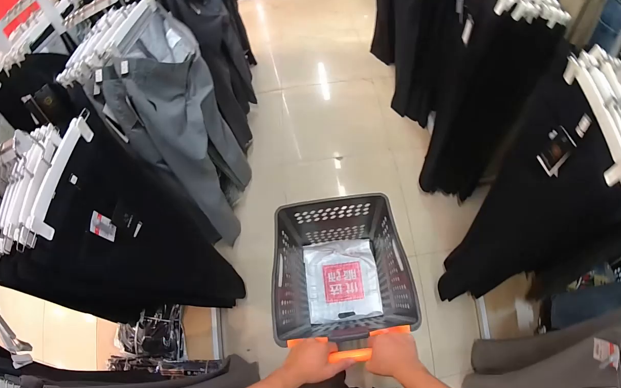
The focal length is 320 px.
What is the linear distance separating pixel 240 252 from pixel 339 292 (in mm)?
552

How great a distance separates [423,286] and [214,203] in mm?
1012

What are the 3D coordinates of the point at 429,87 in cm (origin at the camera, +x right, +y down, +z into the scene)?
(63.4, -57.2, 153.4)

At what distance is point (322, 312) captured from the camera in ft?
4.200

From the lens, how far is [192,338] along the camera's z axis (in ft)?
4.252

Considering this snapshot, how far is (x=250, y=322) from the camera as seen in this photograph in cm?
140.7

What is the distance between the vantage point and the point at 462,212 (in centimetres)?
148.6

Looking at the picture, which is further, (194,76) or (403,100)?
(403,100)

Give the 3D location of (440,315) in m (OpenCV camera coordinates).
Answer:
(0.577, 0.544, 1.245)

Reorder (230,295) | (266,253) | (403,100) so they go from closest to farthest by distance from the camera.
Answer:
(230,295), (266,253), (403,100)

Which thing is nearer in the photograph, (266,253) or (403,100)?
(266,253)

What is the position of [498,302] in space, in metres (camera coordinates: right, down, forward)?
(0.867, 0.499, 1.202)

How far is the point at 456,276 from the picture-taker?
4.138 ft

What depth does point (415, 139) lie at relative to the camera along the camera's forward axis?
170.9cm

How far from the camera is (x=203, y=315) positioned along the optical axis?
1357 millimetres

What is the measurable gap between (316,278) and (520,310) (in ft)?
3.284

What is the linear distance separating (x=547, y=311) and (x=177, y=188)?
167.0cm

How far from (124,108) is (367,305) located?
1177 millimetres

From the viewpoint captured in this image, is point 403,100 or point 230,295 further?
point 403,100

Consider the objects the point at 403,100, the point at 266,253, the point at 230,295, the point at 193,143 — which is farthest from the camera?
the point at 403,100

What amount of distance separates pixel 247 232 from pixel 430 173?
37.62 inches

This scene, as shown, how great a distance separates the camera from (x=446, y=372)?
3.868 feet

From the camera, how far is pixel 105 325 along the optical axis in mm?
1315
